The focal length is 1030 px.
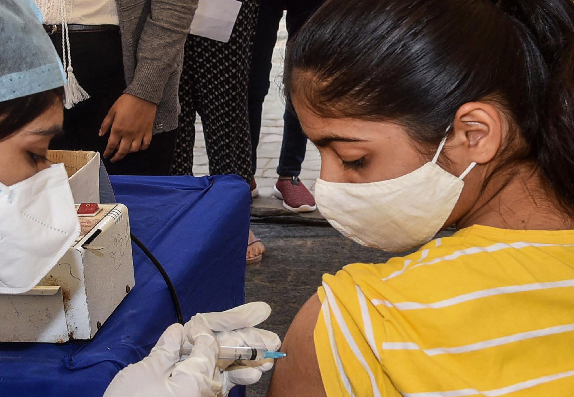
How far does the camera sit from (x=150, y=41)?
217 centimetres

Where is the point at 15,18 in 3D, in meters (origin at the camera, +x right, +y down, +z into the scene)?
(-0.26, -0.17, 0.97)

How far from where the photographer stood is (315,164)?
4.60 m

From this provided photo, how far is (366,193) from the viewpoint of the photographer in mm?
1150

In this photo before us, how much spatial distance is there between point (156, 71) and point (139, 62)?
0.04 m

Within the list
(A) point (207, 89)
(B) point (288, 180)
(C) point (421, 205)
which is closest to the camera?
(C) point (421, 205)

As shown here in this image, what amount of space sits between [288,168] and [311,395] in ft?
9.35

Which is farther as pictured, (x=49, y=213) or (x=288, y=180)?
(x=288, y=180)

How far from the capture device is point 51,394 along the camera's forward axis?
3.92 ft

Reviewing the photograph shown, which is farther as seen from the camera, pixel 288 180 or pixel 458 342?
pixel 288 180

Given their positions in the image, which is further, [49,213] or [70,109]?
[70,109]

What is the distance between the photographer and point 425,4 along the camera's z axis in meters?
1.05

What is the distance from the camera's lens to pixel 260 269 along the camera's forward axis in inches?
131

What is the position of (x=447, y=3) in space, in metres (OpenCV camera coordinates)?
(0.16, -0.20, 1.06)

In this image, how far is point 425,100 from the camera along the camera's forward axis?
1.06 m

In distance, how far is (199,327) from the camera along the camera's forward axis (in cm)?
122

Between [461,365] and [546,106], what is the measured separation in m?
0.31

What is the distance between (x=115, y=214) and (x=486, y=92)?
526 mm

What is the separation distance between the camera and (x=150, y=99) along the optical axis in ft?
7.16

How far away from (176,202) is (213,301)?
19 cm

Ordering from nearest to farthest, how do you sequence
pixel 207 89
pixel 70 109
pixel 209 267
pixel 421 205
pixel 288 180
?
pixel 421 205, pixel 209 267, pixel 70 109, pixel 207 89, pixel 288 180

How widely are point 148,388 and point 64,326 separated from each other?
0.21m

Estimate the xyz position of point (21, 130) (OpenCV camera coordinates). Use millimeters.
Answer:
(-266, -68, 1008)
